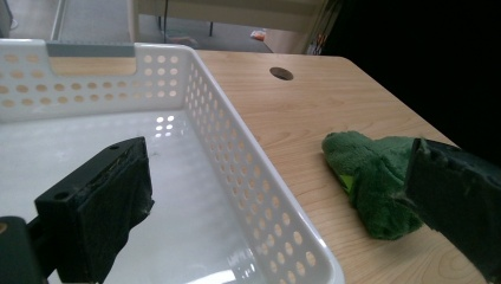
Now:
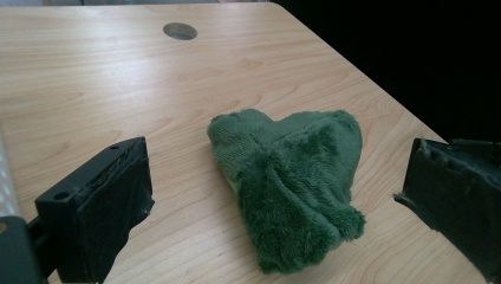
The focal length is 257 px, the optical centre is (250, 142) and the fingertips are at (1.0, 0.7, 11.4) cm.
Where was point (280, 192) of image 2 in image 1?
[392, 179]
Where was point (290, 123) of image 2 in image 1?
[389, 141]
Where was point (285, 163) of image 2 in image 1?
[393, 163]
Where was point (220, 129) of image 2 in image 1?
[336, 141]
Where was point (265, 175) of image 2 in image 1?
[378, 170]
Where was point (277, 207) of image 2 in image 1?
[390, 189]
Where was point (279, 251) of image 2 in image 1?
[390, 218]
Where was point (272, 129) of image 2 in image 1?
[378, 143]
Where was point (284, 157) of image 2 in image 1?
[392, 159]
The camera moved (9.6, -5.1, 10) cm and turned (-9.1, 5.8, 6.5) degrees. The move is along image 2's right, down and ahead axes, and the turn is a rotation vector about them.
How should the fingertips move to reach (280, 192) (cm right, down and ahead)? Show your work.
Same point in image 1: (392, 179)
Lens distortion: small
Corrected for the turn = (392, 179) rotated by (9.1, -5.8, -6.5) degrees = (360, 123)
Parallax in x = 360 − 280 = 80 px
Pixels from centre = 360 − 250 = 110 px
Depth = (focal length × move right − pixels from centre × move ahead) / parallax = (257 × 9.6 − 110 × 10) / 80 = (2467.2 − 1100) / 80 = 1367.2 / 80 = 17.1 cm
Right of the camera = (x − centre x) × depth / focal length = (280 − 250) × 17.1 / 257 = 2.0 cm
Down from the camera = (y − centre y) × depth / focal length = (192 − 142) × 17.1 / 257 = 3.3 cm
Offset = (right, down, depth) − fingertips = (2.0, 3.3, 17.1) − (1.0, 0.7, 11.4) = (1.0, 2.6, 5.7) cm
Would the fingertips close on that exact spot? no
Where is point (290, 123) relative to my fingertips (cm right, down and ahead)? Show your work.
Same point in image 1: (389, 141)
Lens distortion: small
Corrected for the turn = (389, 141) rotated by (9.1, -5.8, -6.5) degrees = (356, 87)
Parallax in x = 356 − 290 = 66 px
Pixels from centre = 356 − 250 = 106 px
Depth = (focal length × move right − pixels from centre × move ahead) / parallax = (257 × 9.6 − 106 × 10) / 66 = (2467.2 − 1060) / 66 = 1407.2 / 66 = 21.3 cm
Right of the camera = (x − centre x) × depth / focal length = (290 − 250) × 21.3 / 257 = 3.3 cm
Down from the camera = (y − centre y) × depth / focal length = (123 − 142) × 21.3 / 257 = -1.6 cm
Offset = (right, down, depth) − fingertips = (3.3, -1.6, 21.3) − (1.0, 0.7, 11.4) = (2.3, -2.3, 9.9) cm
Would the fingertips close on that exact spot? no
